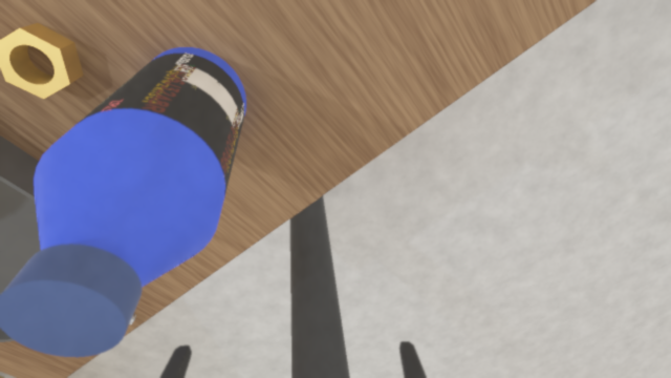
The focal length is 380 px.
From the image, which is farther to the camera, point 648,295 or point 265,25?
point 648,295

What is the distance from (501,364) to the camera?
1726 mm

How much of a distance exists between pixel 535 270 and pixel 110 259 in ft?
5.091

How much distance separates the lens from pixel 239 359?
4.898 feet

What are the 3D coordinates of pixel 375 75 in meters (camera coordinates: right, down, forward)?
(0.026, -0.073, 0.241)

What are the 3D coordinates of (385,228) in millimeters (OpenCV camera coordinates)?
(160, 126, 1208)

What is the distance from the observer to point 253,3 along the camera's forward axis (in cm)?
21.2

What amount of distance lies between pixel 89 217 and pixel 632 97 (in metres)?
1.329

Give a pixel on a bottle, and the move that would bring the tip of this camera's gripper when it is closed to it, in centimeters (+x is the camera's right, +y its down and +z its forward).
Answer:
[126,202], offset (-5.1, -4.4, -0.1)

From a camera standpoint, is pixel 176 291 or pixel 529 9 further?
pixel 176 291

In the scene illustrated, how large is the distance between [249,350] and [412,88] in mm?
1455

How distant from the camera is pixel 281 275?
1271 mm

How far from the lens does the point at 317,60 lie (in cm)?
23.2

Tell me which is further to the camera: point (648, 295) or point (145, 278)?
point (648, 295)

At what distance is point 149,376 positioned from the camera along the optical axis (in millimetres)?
1488

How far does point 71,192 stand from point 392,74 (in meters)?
0.190

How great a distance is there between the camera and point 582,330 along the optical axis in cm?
164.6

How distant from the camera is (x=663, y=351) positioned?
1819mm

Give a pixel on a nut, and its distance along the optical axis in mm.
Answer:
(27, 71), 210 mm
